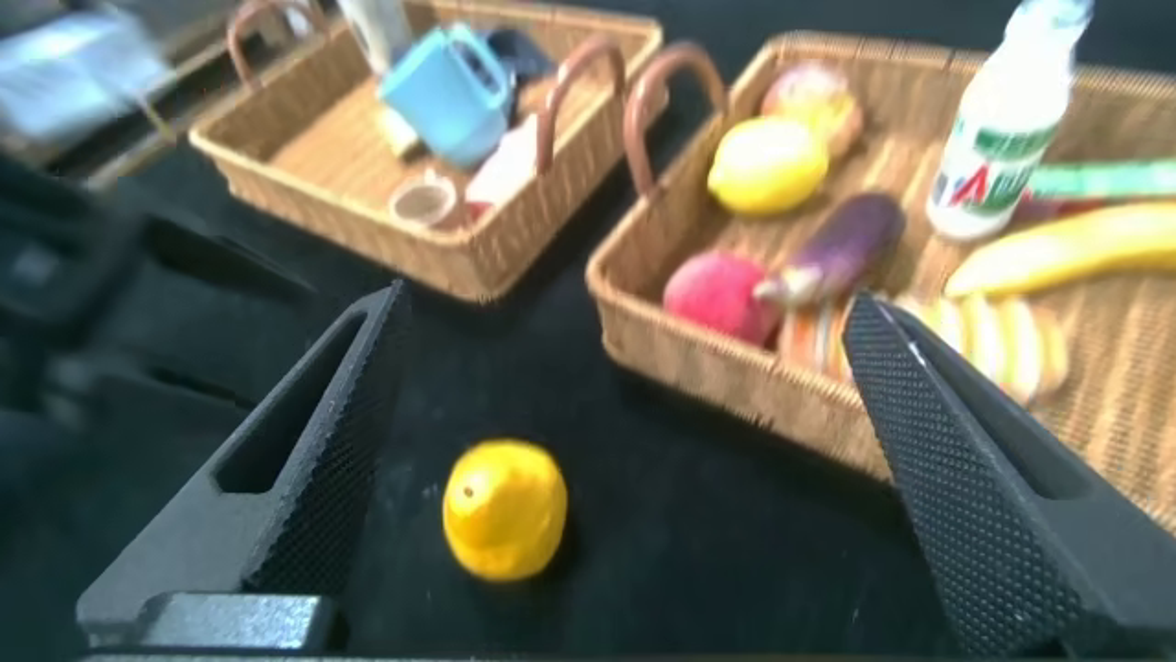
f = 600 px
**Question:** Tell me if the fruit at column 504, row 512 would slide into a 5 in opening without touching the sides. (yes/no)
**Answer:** yes

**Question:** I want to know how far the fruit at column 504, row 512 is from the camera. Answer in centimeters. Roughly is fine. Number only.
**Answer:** 30

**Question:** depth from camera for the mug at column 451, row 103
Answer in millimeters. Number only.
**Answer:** 541

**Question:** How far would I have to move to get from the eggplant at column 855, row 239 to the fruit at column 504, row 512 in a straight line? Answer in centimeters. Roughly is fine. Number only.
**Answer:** 25

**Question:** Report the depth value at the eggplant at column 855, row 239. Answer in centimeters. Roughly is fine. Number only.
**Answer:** 35

